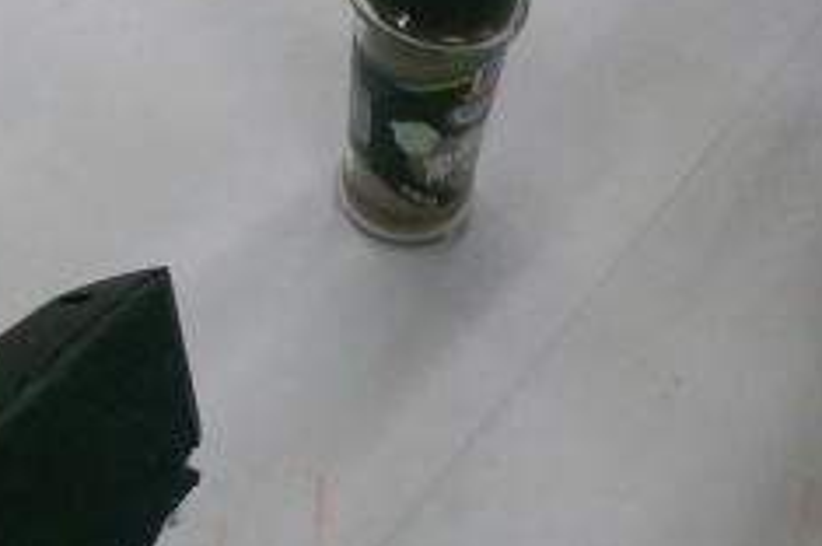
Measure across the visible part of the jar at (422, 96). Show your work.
True span ≈ 3.6 cm
Endpoints: (350, 94), (493, 98)
Apparent span = √((493 − 350)² + (98 − 94)²) = 143 px
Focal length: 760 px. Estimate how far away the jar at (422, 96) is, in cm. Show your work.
Depth = focal length × true span ÷ apparent span = 760 × 3.6 ÷ 143 = 19.1 cm
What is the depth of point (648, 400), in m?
0.226
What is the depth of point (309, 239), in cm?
22.5
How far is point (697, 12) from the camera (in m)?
0.324
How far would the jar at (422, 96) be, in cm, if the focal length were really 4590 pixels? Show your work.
Depth = focal length × true span ÷ apparent span = 4590 × 3.6 ÷ 143 = 115.6 cm
